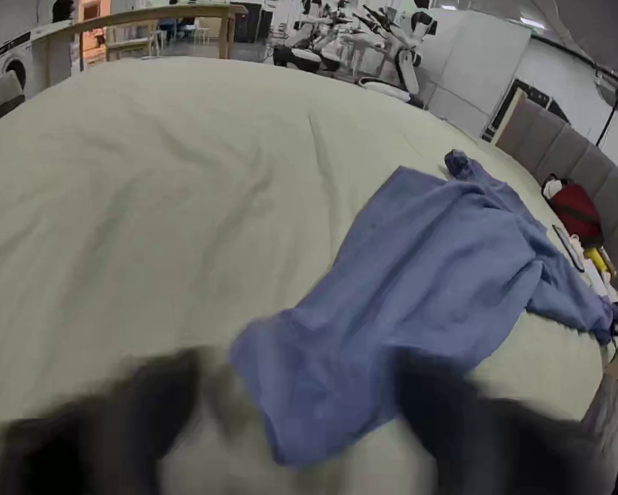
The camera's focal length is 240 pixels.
* **deeper of pixel (513,227) and pixel (481,266):** pixel (513,227)
* **closer to viewer pixel (301,90) vs pixel (232,261):** pixel (232,261)
* **estimated depth of pixel (425,190):** 27 centimetres
* **Distance (pixel (232,261), pixel (481,266)):** 21 centimetres
* **Euclidean distance pixel (301,90) to pixel (232,165):** 43 centimetres
